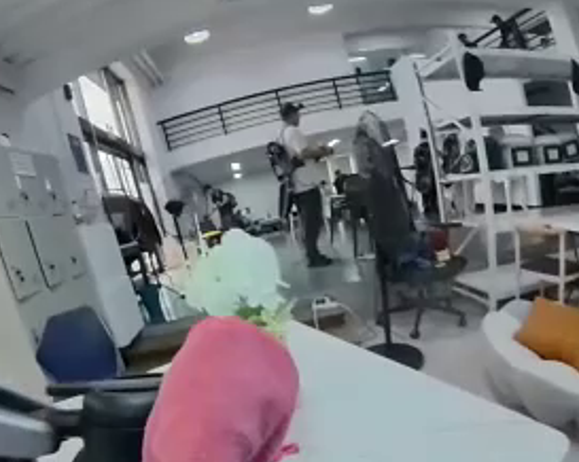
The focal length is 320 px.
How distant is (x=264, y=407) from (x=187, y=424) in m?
0.03

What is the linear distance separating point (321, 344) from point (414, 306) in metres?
1.98

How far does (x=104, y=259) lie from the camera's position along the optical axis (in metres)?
2.26

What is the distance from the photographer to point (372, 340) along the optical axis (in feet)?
7.15

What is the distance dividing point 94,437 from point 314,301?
2464mm

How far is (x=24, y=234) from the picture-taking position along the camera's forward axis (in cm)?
140.3

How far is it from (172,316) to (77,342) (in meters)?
1.81

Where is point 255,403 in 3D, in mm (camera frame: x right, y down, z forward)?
(-10, 61, 102)

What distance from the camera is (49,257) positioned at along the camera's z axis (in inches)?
62.22

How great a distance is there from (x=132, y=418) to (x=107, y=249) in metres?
2.60

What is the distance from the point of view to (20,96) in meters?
2.22

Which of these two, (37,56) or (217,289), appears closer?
(217,289)

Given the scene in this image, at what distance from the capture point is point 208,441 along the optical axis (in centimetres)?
8.3

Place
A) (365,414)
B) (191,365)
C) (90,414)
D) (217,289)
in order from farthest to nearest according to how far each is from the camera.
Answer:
(365,414)
(217,289)
(90,414)
(191,365)

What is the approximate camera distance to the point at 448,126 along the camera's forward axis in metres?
2.58

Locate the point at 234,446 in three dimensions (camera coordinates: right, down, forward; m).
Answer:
(-0.015, 0.068, 0.085)

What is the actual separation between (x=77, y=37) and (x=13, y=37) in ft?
1.73

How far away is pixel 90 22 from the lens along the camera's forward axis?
213.3cm

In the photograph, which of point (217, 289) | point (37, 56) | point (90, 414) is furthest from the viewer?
point (37, 56)

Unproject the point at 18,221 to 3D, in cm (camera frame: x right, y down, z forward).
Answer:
(-147.4, -13.4, 138.3)

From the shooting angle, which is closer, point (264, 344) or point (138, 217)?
point (264, 344)

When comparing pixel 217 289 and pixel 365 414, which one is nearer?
pixel 217 289

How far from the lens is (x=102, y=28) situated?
2.21 meters
